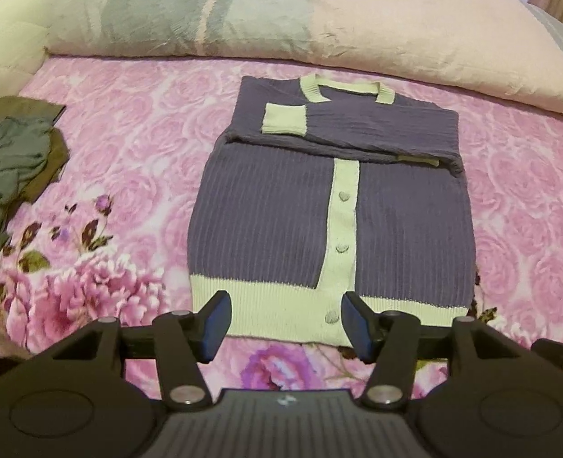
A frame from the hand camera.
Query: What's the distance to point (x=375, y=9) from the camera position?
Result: About 0.706 m.
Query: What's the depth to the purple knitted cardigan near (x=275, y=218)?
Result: About 0.510 m.
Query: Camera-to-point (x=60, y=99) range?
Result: Estimated at 0.694 m.
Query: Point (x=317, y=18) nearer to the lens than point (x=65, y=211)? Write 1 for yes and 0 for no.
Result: 0
